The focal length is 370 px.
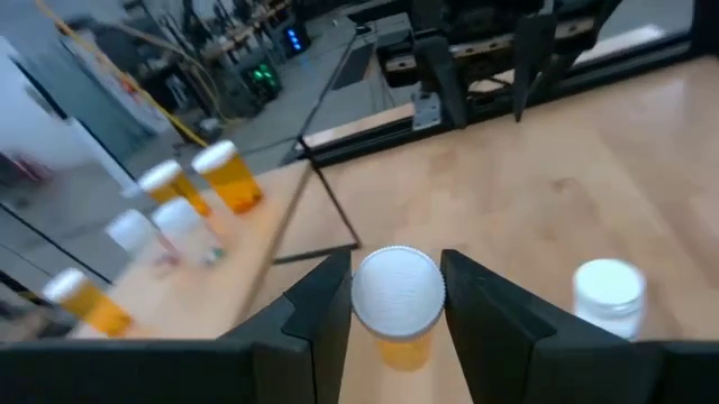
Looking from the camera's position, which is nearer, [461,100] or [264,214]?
[461,100]

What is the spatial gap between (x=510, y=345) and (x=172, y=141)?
5.447 m

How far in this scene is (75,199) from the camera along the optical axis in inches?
185.93

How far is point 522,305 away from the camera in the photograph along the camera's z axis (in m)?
0.069

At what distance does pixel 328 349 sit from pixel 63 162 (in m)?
6.443

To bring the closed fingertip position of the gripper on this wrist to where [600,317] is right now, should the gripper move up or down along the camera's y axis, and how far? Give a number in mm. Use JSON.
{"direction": "down", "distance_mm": 55}

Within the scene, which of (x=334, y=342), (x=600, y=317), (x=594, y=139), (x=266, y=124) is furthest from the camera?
(x=266, y=124)

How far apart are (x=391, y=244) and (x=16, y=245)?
16.638ft

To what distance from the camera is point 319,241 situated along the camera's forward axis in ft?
1.803

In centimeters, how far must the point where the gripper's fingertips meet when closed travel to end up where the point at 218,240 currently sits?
27.2

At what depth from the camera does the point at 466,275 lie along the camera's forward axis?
3.36 inches

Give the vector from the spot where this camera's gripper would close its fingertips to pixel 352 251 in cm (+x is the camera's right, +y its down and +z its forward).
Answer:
(-2.4, 4.5, 39.2)

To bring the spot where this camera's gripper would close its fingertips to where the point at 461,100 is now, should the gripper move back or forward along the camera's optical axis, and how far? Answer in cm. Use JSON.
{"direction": "forward", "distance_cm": 19.3}

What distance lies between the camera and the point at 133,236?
32.8 cm

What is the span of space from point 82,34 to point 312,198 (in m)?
4.620

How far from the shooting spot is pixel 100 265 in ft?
9.318

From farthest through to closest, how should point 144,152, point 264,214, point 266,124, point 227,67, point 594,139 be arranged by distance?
point 144,152
point 227,67
point 266,124
point 594,139
point 264,214

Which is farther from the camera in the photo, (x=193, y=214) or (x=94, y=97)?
(x=94, y=97)

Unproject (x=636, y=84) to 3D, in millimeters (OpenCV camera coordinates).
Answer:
(407, -180, 535)

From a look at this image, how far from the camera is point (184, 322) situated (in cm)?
27.8

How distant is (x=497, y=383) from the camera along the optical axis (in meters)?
0.071

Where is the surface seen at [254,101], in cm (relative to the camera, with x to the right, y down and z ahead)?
(-134.7, -130.0, 452.5)

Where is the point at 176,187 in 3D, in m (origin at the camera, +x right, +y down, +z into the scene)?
(-0.199, -0.019, 0.389)

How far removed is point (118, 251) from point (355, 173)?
9.900 ft

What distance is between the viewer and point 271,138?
3588 mm

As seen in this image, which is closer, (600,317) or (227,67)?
(600,317)

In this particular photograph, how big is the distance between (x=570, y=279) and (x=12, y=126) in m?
6.482
